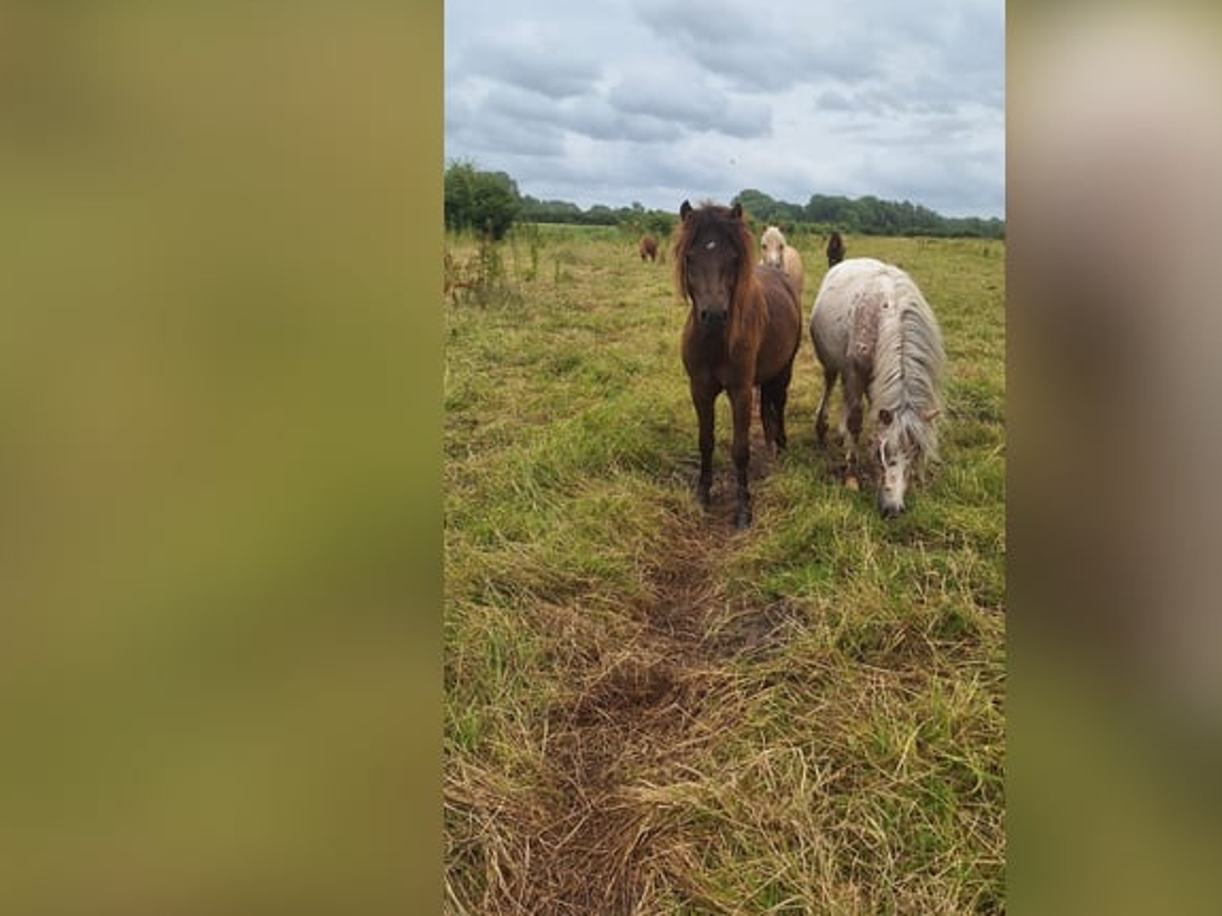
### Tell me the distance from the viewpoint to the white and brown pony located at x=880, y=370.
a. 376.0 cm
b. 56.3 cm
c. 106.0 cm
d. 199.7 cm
a

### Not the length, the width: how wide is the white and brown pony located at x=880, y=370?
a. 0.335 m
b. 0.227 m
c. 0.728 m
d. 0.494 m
d

